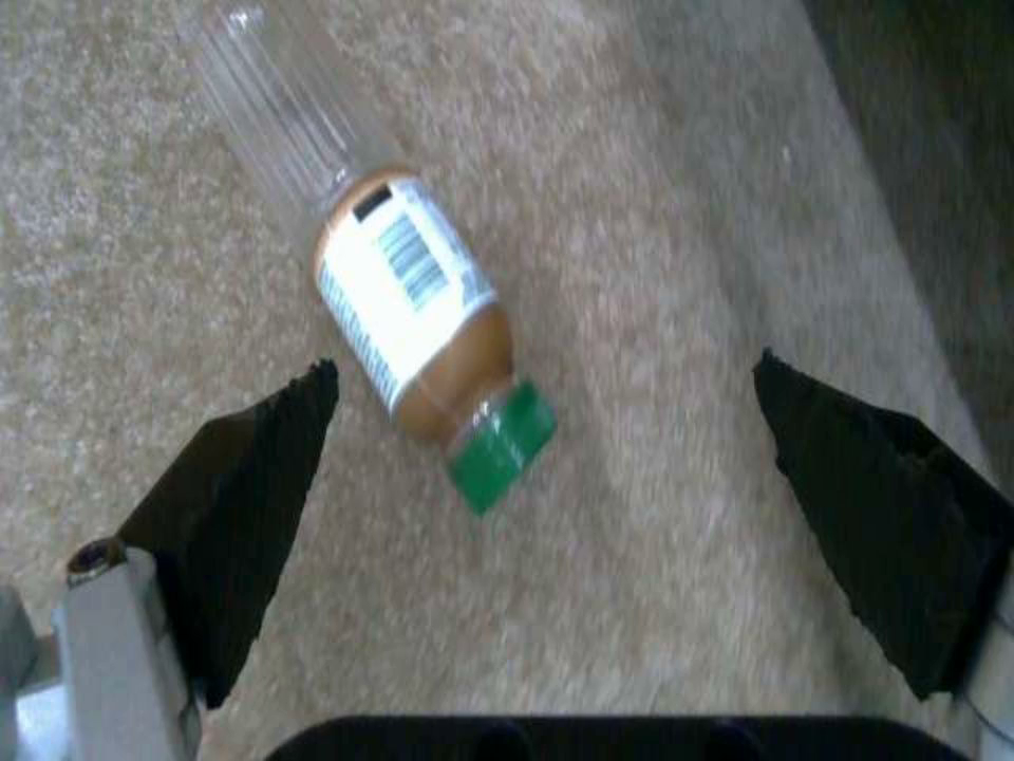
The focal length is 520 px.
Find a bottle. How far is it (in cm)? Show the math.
Pixel: (402, 286)
Edges: (314, 276), (436, 203)
Size in the image = √((436 − 314)² + (276 − 203)²) = 142 px
True size ≈ 4.7 cm
Depth = focal length × true size ÷ size in the image = 520 × 4.7 ÷ 142 = 17.2 cm
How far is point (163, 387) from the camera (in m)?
0.20
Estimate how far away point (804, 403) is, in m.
0.10
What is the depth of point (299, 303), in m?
0.21
